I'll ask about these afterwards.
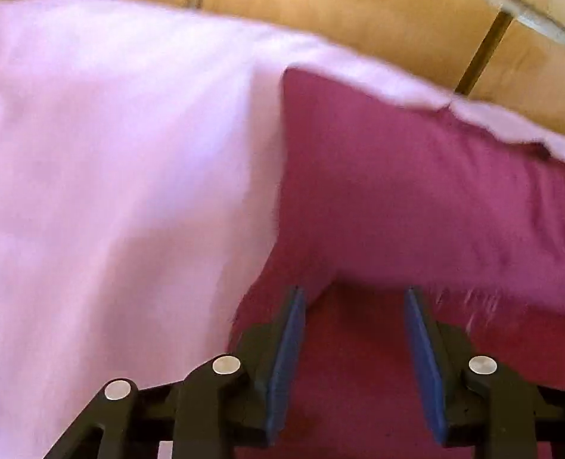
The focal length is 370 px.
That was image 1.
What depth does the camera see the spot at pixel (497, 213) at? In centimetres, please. approx. 20.9 cm
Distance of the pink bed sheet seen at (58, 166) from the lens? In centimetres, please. approx. 22.5 cm
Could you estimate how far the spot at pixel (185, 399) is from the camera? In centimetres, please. approx. 7.1 cm
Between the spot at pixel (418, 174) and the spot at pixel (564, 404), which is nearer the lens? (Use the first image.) the spot at pixel (564, 404)
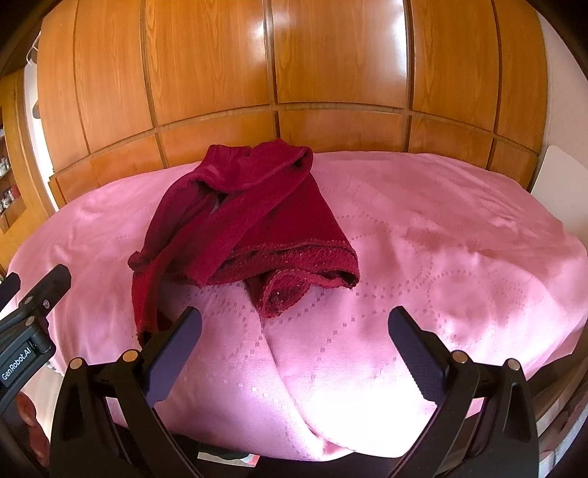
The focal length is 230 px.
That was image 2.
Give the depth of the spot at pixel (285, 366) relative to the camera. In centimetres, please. approx. 15.3 cm
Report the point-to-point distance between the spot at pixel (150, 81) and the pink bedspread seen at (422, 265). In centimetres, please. approx. 80.9 cm
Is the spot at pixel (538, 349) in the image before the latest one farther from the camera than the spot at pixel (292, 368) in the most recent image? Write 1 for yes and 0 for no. 1
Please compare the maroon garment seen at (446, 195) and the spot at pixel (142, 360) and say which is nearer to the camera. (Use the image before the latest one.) the spot at pixel (142, 360)
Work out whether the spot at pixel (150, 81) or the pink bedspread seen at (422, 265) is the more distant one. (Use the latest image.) the spot at pixel (150, 81)
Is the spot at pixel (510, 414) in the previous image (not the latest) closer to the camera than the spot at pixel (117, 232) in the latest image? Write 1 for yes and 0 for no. 1
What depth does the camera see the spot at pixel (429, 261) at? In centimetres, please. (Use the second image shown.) approx. 22.6 cm
